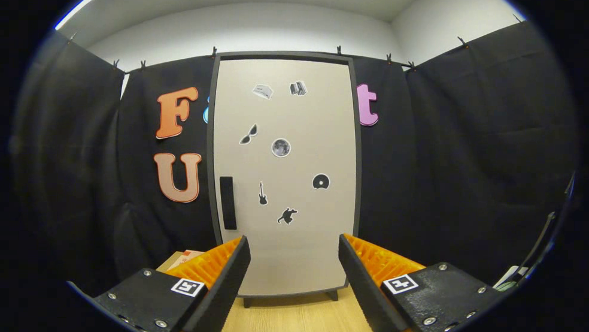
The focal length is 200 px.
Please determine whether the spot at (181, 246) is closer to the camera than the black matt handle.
Nope.
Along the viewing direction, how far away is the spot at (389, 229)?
The spot at (389, 229) has a depth from the camera of 1.073 metres.
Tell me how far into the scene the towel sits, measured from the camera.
The camera can't see the towel from here.
